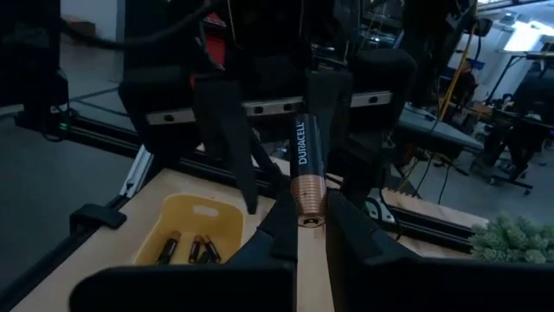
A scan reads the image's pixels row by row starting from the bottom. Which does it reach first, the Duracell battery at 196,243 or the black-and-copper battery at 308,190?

the Duracell battery

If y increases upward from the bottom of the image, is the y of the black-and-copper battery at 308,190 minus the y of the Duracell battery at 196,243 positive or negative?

positive

